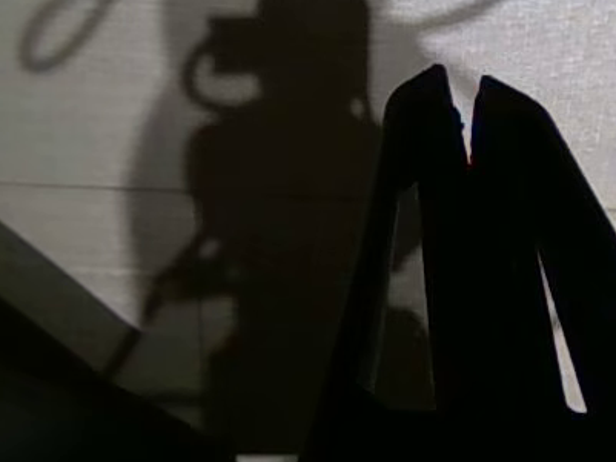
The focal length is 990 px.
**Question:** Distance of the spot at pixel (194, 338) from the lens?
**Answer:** 54.1 centimeters

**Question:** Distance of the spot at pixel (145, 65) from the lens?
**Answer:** 47.4 centimeters

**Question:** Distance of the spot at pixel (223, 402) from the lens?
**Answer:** 55.8 centimeters

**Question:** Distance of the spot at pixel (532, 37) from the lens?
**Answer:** 44.9 centimeters

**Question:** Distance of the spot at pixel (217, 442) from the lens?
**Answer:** 57.0 centimeters

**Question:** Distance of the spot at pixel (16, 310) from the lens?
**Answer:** 54.3 centimeters

